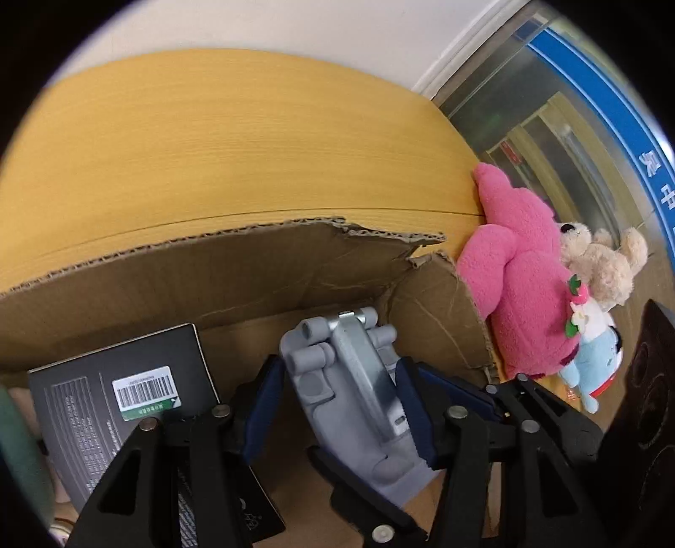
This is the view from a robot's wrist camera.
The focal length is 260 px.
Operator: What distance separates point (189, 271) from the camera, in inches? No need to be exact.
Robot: Approx. 3 in.
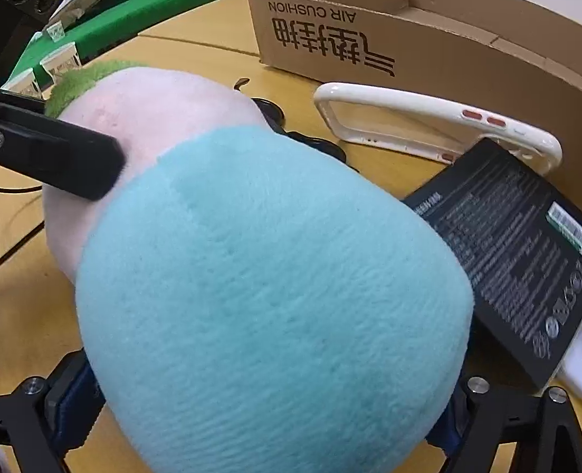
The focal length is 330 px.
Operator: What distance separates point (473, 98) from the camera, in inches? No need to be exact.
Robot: Approx. 7 in.
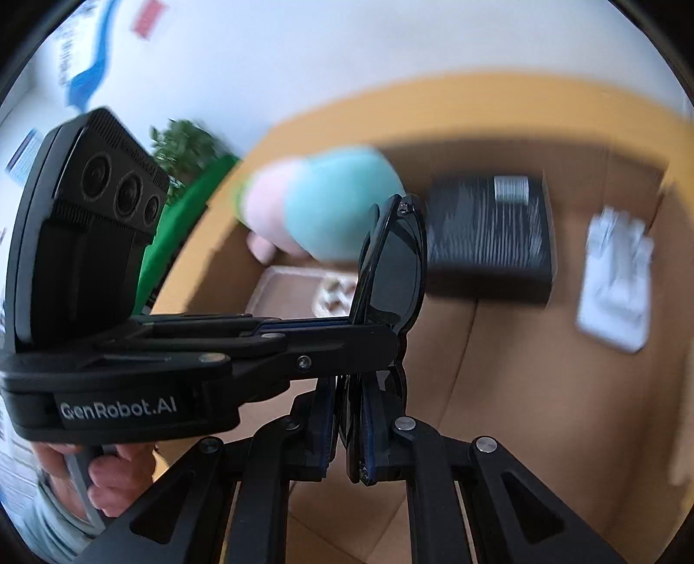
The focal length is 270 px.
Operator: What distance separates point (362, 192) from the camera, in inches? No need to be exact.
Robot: Approx. 7 in.
